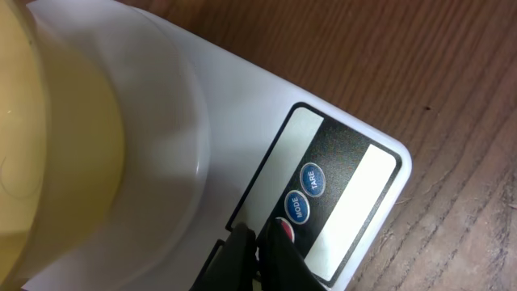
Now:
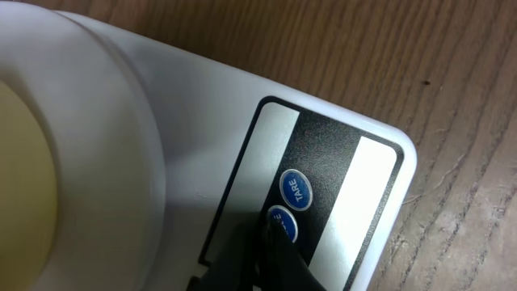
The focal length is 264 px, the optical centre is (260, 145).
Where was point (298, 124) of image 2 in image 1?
[321, 127]
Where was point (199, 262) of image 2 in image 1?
[226, 228]
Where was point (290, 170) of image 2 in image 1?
[310, 164]
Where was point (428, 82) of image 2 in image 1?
[429, 108]
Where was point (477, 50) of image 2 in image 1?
[472, 87]
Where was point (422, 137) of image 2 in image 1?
[418, 152]
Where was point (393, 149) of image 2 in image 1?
[394, 158]
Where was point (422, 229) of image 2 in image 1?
[409, 226]
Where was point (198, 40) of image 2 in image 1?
[242, 45]
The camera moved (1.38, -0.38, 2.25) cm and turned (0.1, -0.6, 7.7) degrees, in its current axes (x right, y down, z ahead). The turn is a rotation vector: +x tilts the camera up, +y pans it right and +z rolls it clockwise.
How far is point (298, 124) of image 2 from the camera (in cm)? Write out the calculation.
In image 1: (321, 127)
Lens distortion: small
With the camera's turn undone = (321, 127) rotated by (-0.1, 0.6, -7.7) degrees = (321, 119)
Disparity in x = 321 - 298 = 23 px
Pixels from centre = 321 - 260 = 61 px
Depth = (focal length * move right - pixels from centre * move ahead) / disparity = (264 * 1.38 - 61 * 2.25) / 23 = (364.32 - 137.25) / 23 = 227.07 / 23 = 9.9 cm
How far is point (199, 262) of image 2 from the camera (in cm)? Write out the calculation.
In image 1: (226, 228)
Lens distortion: small
With the camera's turn undone = (226, 228) rotated by (-0.1, 0.6, -7.7) degrees = (240, 232)
Disparity in x = 240 - 199 = 41 px
Pixels from centre = 240 - 260 = -20 px
Depth = (focal length * move right - pixels from centre * move ahead) / disparity = (264 * 1.38 - (-20) * 2.25) / 41 = (364.32 - (-45)) / 41 = 409.32 / 41 = 10.0 cm
